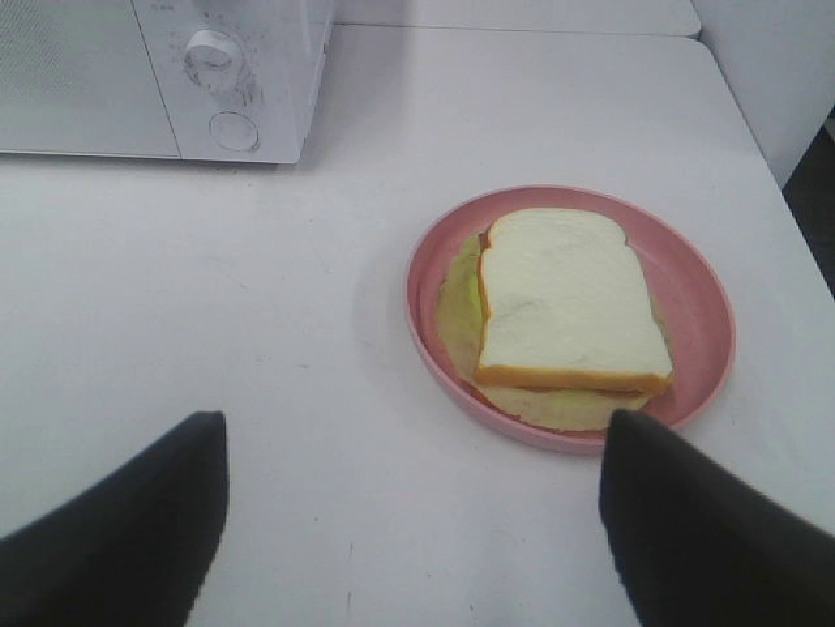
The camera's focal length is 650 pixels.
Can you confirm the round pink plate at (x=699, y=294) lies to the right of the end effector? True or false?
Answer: True.
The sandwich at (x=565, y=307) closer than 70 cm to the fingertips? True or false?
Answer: True.
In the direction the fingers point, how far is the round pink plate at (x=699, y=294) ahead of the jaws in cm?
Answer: 30.9 cm.
